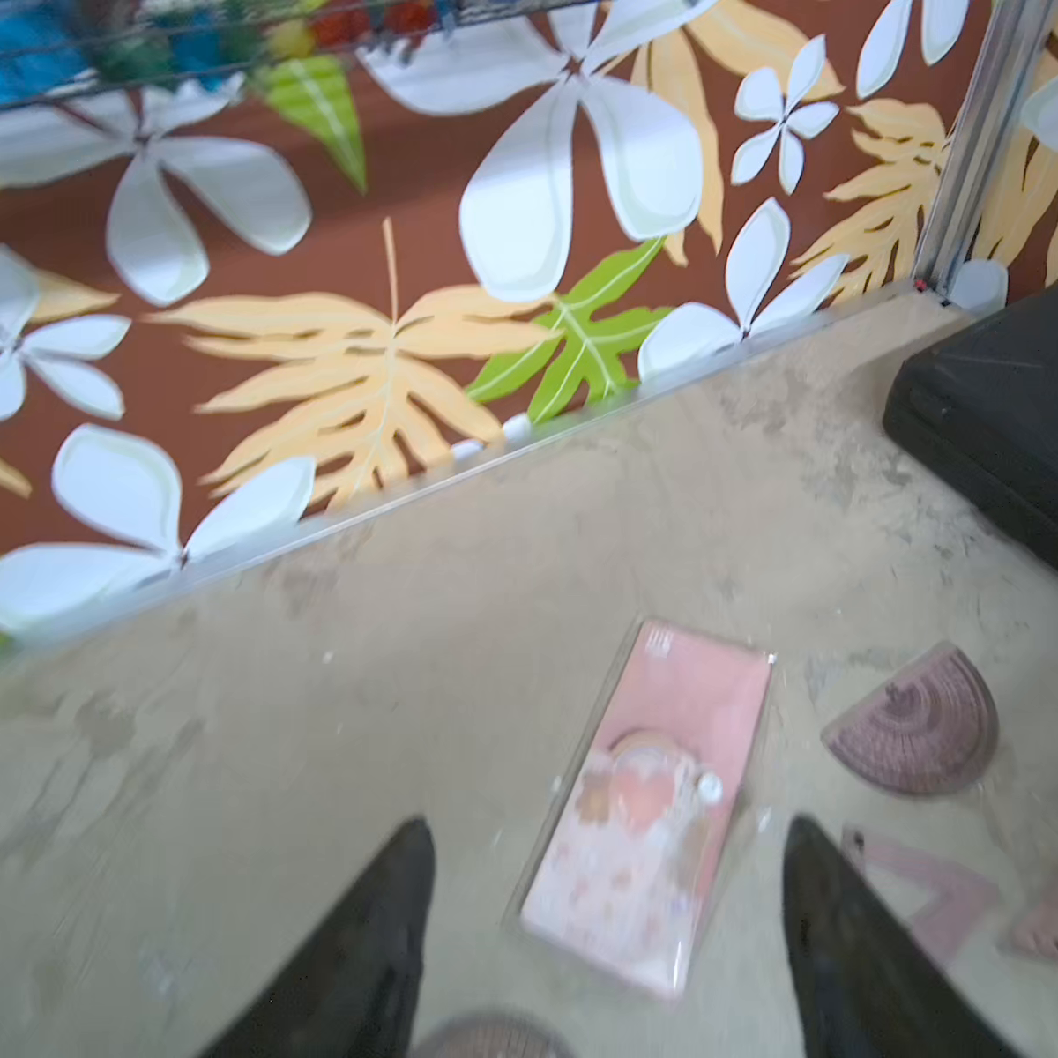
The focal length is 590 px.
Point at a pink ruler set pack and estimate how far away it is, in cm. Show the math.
Pixel: (626, 872)
Endpoints: (572, 783), (729, 828)
Span in the image = √((729 − 572)² + (828 − 783)²) = 163 px
Actual span ≈ 8.2 cm
Depth = focal length × actual span / span in the image = 590 × 8.2 / 163 = 29.7 cm
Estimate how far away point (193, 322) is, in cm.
34.9
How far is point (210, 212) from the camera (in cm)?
31.9
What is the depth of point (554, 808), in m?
0.304
